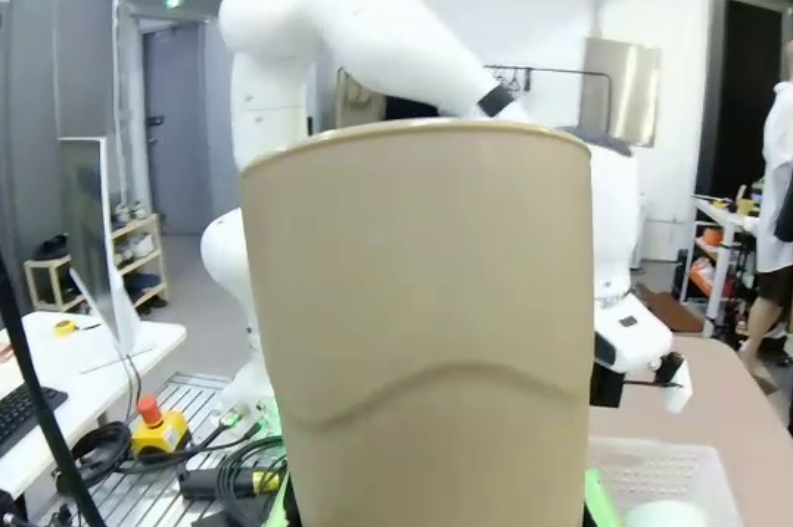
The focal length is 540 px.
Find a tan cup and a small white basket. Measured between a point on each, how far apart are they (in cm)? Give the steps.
Tan cup: pixel (420, 249), depth ≈ 7.7 cm
Small white basket: pixel (643, 470), depth ≈ 52.9 cm
Offset across the image ≈ 27.5 cm
Depth offset = 52.9 - 7.7 = 45.2 cm
Straight-line distance = sqrt(offset across the image^2 + depth offset^2) = sqrt(27.5^2 + 45.2^2) = 52.9 cm
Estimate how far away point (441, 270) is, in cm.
7.8
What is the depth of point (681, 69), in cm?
329.0
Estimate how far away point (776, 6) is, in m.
2.98
